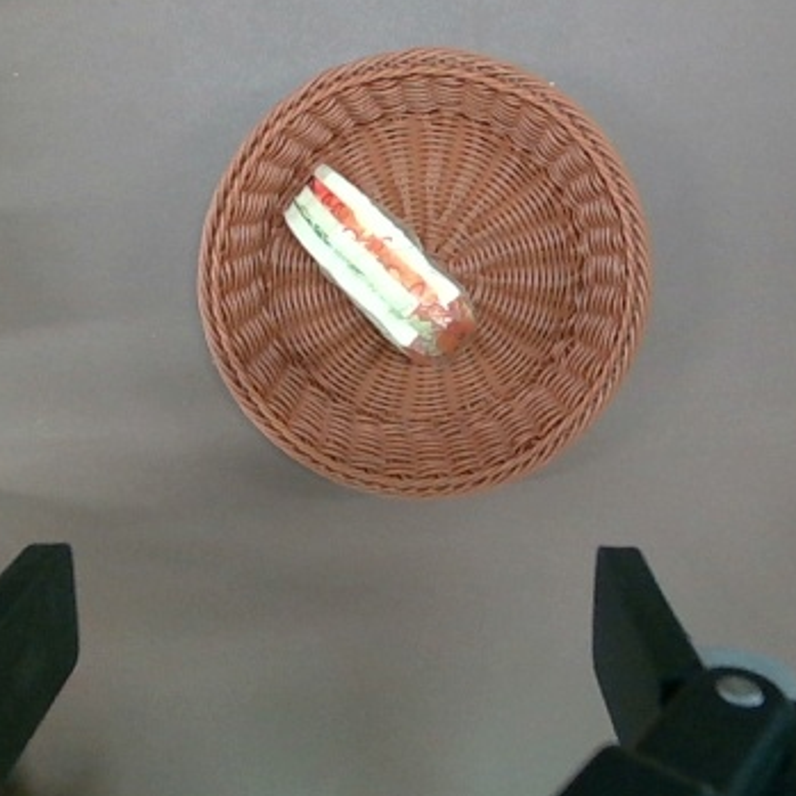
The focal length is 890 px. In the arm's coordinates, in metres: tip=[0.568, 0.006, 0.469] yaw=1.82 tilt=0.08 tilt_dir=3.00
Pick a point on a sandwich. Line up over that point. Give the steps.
Sandwich: at (382, 263)
Going straight down, the gripper lands at: (364, 311)
Gap right in the image ≈ 0.010 m
Gap up in the image ≈ 0.027 m
Image right, in the arm's axes = (cos(yaw), sin(yaw)) = (cos(1.82), sin(1.82)) = (-0.247, 0.969)
Image up, in the arm's axes = (-sin(yaw), cos(yaw)) = (-0.969, -0.247)
Move = gap right × image right + gap up × image up = 0.010 × (-0.247, 0.969) + 0.027 × (-0.969, -0.247) = (-0.029, 0.003) m
Target = tip + move = (0.568, 0.006) + (-0.029, 0.003) = (0.539, 0.009) m
Length of the move = √((-0.029)² + 0.003²) = 0.029 m
Lined up already (within 0.02 m)? 0.029 ≥ 0.02, so no
